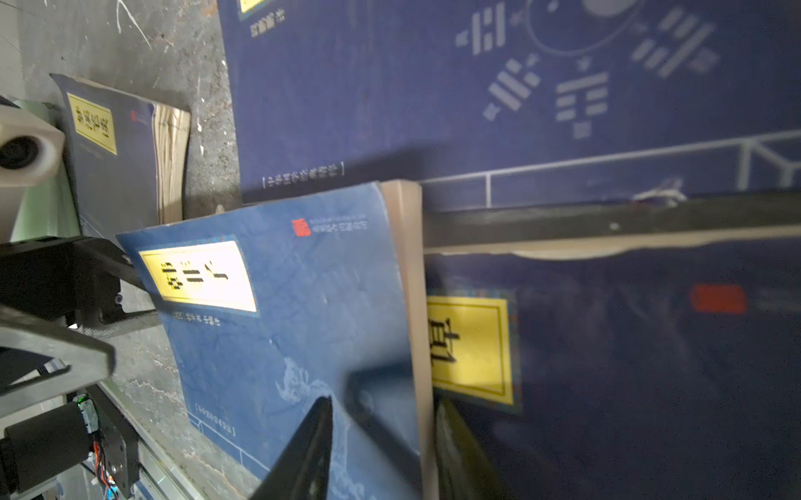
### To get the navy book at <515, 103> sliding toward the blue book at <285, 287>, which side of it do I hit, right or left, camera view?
right

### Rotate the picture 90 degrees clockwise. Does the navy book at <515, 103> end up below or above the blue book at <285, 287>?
below

